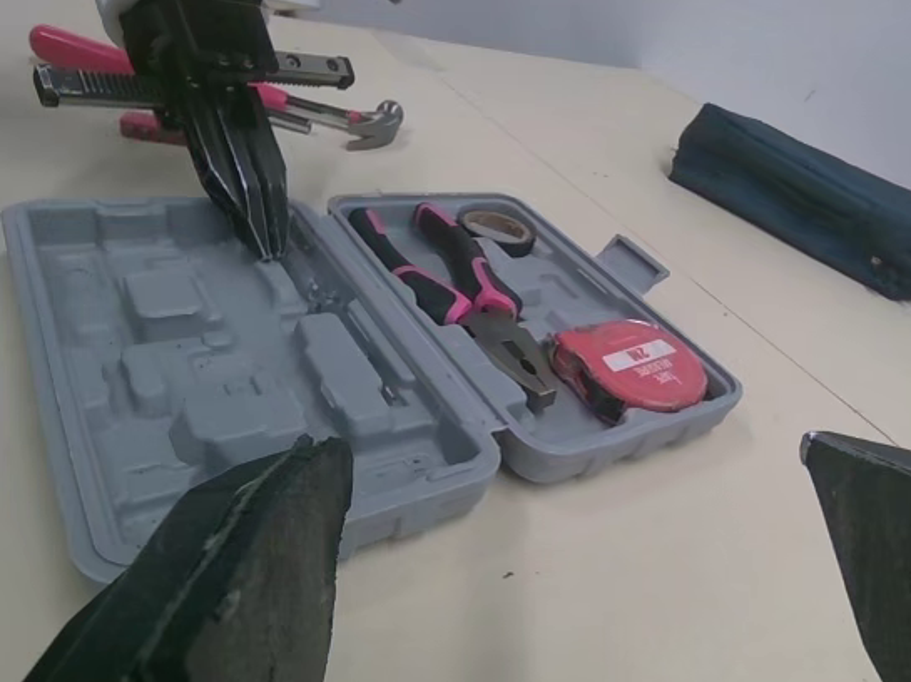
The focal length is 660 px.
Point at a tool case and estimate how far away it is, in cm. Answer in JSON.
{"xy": [188, 358], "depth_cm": 22.9}
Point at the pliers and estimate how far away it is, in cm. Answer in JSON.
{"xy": [480, 305], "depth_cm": 29.5}
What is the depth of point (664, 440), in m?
0.266
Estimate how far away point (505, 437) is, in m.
0.231
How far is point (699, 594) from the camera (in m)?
0.220
